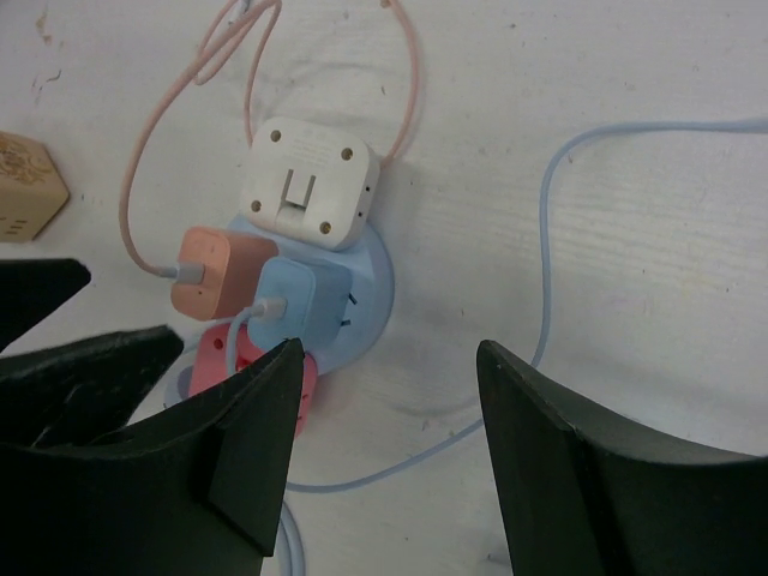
- Image-space vertical direction of the pink charger at [209, 372] relative to the white adapter at [313, 174]: up or down?
- Down.
- Does a forward move of 0.09 m take the gripper's fingertips past the pink charger at [209, 372]? True or false?
- True.
- From the gripper, is the pink charger at [209, 372] toward the left or right edge of the image?
- Left.
- With the white adapter at [313, 174] held fixed, is a leftward move what the gripper needs to line up with it? True or false?
- True.
- Is the blue plug at [313, 288] beyond a 0.087 m straight-line reach from the fingertips of the gripper? True or false?
- False.
